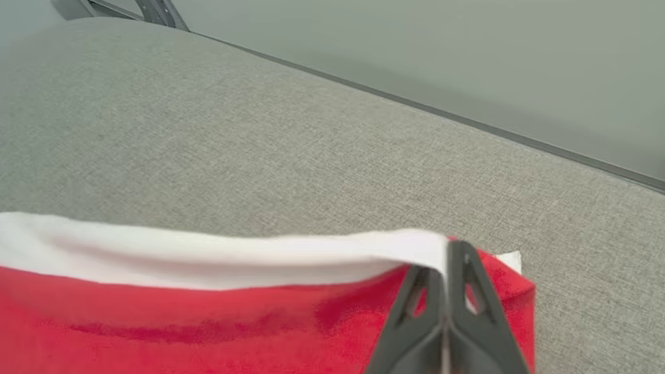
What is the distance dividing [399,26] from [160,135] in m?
0.373

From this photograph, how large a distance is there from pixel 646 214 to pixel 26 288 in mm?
263

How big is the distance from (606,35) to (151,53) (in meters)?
0.398

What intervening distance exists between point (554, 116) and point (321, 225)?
0.409m

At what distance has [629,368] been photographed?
0.483ft

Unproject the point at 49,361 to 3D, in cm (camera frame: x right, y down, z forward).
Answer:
(-9.7, 6.1, 17.9)

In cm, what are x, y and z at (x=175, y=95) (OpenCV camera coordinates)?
(-10.2, -6.1, 34.4)

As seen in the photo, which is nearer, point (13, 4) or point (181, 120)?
point (181, 120)

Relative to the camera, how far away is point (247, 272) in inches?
6.84

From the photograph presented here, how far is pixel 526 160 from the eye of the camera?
23.9cm

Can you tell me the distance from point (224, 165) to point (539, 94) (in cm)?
38.9

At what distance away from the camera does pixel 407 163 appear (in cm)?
25.1

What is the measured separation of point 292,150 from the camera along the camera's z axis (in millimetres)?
275

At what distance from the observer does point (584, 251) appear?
0.613ft

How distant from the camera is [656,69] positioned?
399 mm

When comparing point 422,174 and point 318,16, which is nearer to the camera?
point 422,174

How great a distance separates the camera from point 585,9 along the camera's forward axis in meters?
0.410

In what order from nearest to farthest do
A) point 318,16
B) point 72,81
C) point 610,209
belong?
point 610,209, point 72,81, point 318,16

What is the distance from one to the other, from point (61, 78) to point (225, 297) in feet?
0.990

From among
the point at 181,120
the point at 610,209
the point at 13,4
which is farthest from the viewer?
the point at 13,4

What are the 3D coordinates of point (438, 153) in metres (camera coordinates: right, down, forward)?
(0.059, -0.019, 0.253)

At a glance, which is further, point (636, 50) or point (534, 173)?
point (636, 50)

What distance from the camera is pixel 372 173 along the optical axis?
0.818 ft
